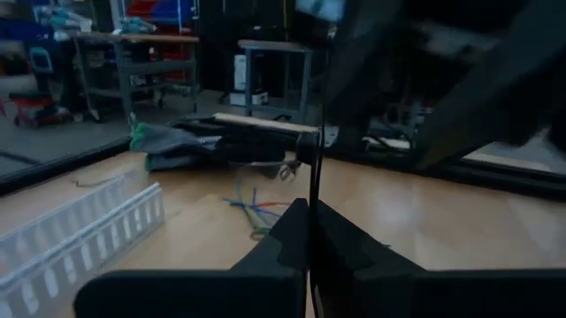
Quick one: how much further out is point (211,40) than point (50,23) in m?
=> 1.0
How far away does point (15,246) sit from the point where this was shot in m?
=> 0.2
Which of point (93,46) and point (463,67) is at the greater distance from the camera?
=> point (93,46)
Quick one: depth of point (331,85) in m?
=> 0.1
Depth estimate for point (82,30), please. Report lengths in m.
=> 3.0
